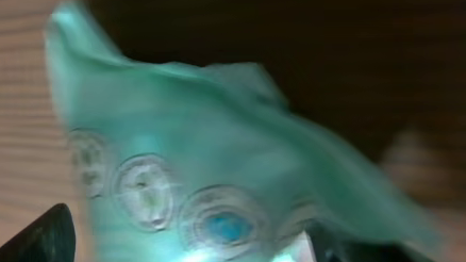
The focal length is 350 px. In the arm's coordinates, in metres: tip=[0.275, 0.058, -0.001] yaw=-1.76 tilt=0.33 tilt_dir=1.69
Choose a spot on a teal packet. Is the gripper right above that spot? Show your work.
Teal packet: at (199, 167)
Where the gripper would land: (184, 228)
Gap right in the image ≈ 0.004 m
Gap up in the image ≈ 0.024 m
Image right, in the arm's axes = (cos(yaw), sin(yaw)) = (cos(-1.76), sin(-1.76)) = (-0.188, -0.982)
Image up, in the arm's axes = (-sin(yaw), cos(yaw)) = (0.982, -0.188)
Move = gap right × image right + gap up × image up = 0.004 × (-0.188, -0.982) + 0.024 × (0.982, -0.188) = (0.023, -0.008) m
New position = tip + move = (0.275, 0.058) + (0.023, -0.008) = (0.298, 0.050) m
Distance to move = √(0.023² + (-0.008)²) = 0.024 m
Lined up (within 0.02 m)? 0.024 ≥ 0.02, so no
